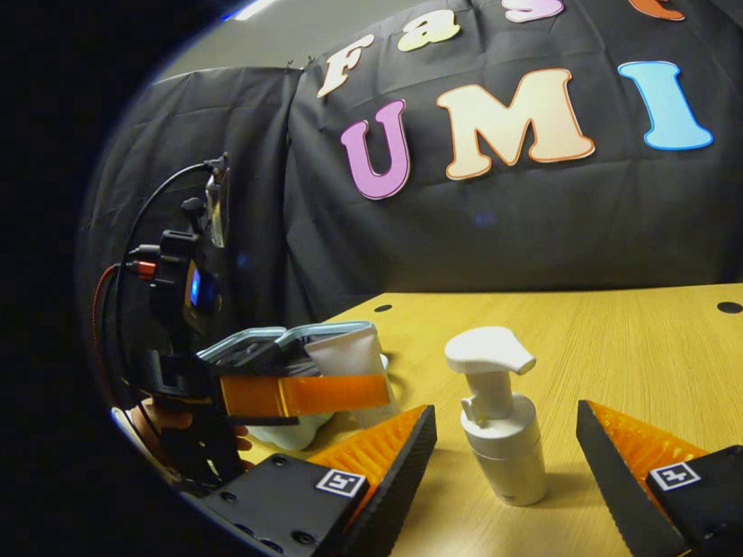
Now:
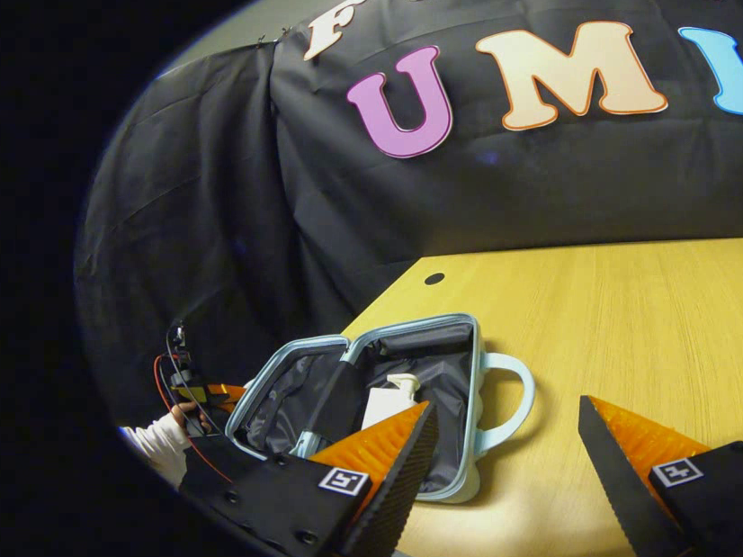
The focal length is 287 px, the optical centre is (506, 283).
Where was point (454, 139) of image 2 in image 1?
[412, 186]
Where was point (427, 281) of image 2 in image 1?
[377, 309]
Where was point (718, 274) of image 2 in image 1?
[636, 316]
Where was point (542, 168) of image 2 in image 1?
[478, 215]
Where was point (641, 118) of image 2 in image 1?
[568, 164]
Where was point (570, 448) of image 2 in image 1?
hidden
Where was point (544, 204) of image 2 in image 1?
[479, 248]
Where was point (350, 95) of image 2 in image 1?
[342, 138]
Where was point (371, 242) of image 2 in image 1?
[344, 272]
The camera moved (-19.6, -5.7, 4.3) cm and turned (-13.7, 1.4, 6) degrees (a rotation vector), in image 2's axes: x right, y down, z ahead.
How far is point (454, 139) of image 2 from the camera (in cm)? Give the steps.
Match in image 1: (412, 186)
Lens distortion: too large to triangulate
Depth ~ 58.5 cm
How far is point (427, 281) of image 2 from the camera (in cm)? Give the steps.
Match in image 1: (377, 309)
Lens distortion: too large to triangulate
Depth ~ 75.4 cm
